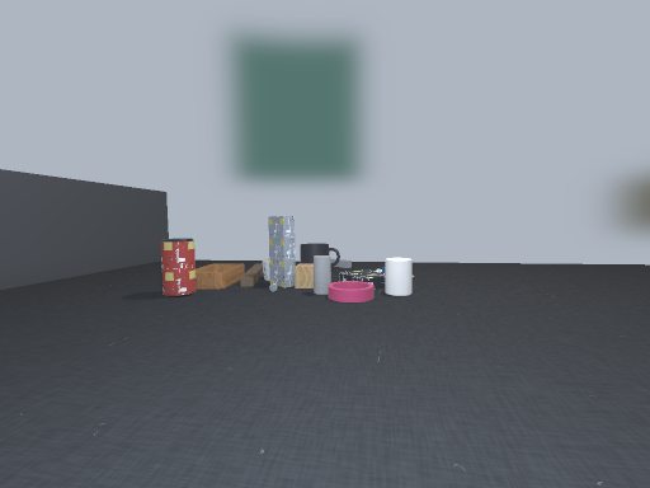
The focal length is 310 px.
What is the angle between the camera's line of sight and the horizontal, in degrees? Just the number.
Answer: 4
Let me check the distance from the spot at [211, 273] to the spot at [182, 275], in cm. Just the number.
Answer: 8.5
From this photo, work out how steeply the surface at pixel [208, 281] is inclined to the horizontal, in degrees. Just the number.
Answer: 90
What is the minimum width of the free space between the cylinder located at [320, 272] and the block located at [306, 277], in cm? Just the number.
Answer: 2.6
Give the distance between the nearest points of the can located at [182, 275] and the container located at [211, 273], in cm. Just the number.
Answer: 2.0
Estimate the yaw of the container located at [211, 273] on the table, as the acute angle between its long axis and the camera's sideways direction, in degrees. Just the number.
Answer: 86
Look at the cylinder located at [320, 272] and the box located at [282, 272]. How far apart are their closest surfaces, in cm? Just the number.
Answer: 8.2
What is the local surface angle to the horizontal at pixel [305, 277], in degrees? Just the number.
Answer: 90
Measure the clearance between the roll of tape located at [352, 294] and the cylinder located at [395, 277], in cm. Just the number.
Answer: 3.4
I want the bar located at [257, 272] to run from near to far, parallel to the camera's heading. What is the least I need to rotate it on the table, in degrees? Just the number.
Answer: 4
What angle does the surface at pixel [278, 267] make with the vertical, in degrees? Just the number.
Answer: 0
